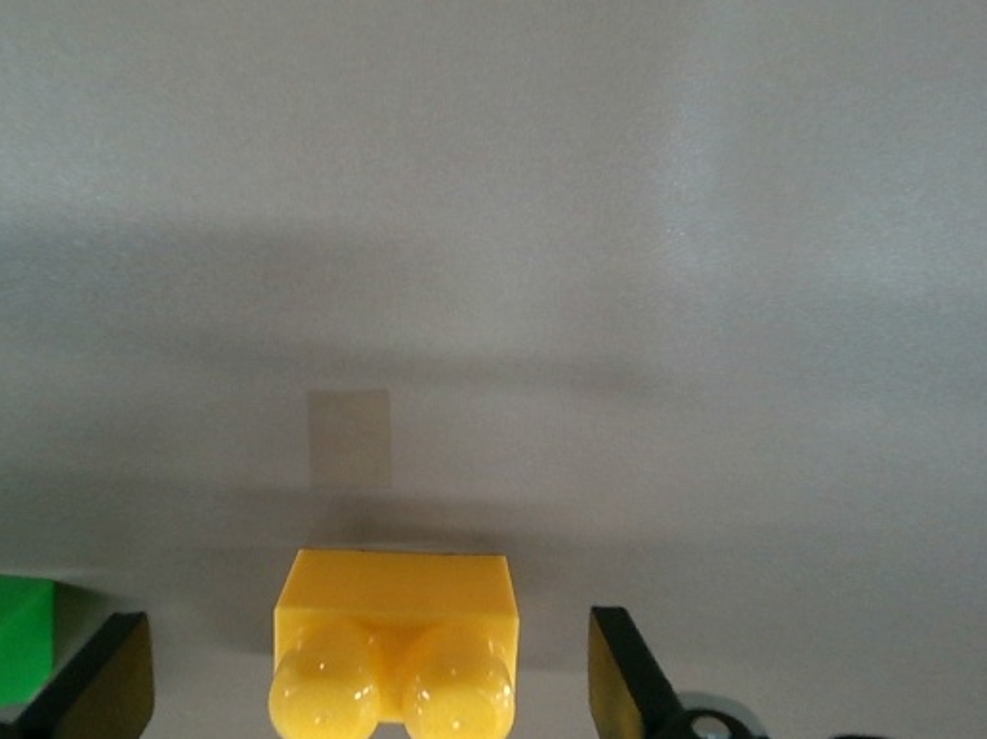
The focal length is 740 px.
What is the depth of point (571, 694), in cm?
23.2
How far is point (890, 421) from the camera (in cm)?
22.1
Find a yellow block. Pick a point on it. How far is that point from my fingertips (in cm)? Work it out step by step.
Where the fingertips would meet: at (373, 624), depth: about 16.4 cm
Yellow block: at (386, 636), depth: about 19.2 cm
Ahead = object depth - fingertip depth = 19.2 - 16.4 = 2.8 cm
Right of the fingertips: about 0.2 cm
Down from the fingertips: about 1.4 cm
Distance = sqrt(ahead^2 + right^2 + down^2) = sqrt(2.8^2 + 0.2^2 + 1.4^2) = 3.1 cm
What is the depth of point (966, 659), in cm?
23.0
